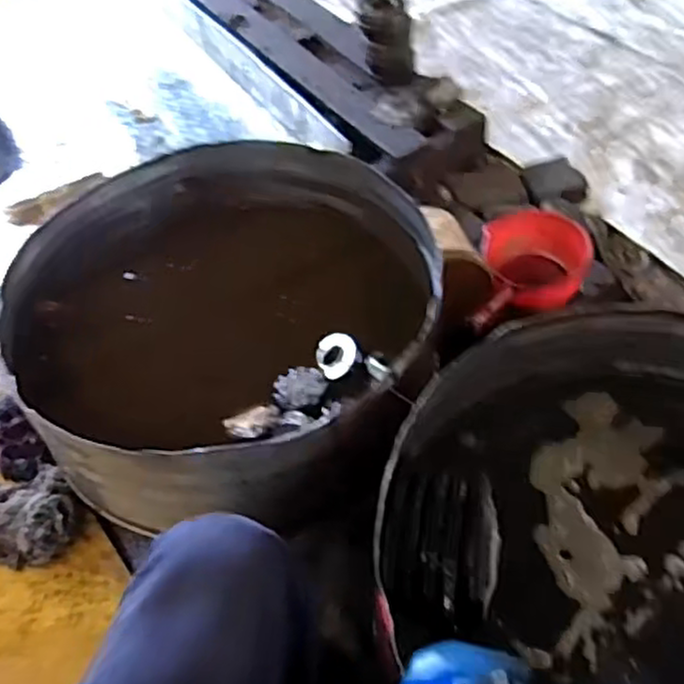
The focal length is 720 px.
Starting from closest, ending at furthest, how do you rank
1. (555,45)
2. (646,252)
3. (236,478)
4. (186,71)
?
(236,478) < (646,252) < (186,71) < (555,45)

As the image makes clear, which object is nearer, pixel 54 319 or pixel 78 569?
pixel 54 319

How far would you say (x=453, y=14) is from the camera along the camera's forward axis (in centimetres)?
183.1

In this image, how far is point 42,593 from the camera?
3.155ft

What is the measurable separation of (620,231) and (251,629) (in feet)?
3.568

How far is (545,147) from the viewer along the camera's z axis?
1521mm

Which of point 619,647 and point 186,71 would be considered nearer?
point 619,647

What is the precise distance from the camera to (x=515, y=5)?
181.6 centimetres

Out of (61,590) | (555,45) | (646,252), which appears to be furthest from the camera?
(555,45)

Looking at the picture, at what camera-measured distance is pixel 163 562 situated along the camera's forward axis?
51.9 centimetres

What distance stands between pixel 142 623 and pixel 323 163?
709 mm

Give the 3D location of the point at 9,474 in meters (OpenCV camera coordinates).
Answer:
(-0.485, 0.194, 1.053)

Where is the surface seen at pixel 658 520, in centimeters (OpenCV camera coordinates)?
(33.1, 18.7, 75.5)

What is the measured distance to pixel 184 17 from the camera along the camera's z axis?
1538 mm

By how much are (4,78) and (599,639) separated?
5.177 feet

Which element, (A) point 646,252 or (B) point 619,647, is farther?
(A) point 646,252

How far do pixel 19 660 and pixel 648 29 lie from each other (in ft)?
5.965

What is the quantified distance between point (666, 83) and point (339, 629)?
140.5cm

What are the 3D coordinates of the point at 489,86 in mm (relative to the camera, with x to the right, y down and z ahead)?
(338, -583, 1649)

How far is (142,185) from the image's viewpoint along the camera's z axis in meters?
0.983

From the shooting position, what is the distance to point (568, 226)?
3.996ft

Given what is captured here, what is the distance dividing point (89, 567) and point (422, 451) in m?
0.513

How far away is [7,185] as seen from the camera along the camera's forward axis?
135.8cm
